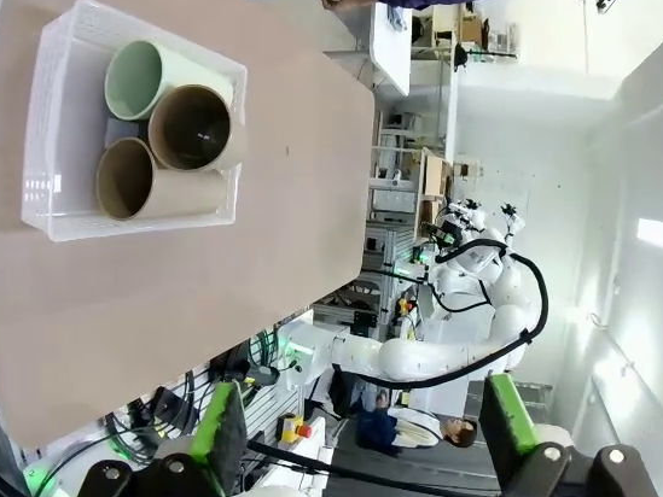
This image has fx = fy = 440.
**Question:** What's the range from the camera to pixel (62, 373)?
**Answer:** 0.40 m.

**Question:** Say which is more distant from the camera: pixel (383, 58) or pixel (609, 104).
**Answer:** Pixel (609, 104).

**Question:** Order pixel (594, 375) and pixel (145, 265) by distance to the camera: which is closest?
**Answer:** Pixel (145, 265).

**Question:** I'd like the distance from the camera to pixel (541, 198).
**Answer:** 4.77 m.

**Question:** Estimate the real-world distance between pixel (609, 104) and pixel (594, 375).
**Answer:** 2.59 m.

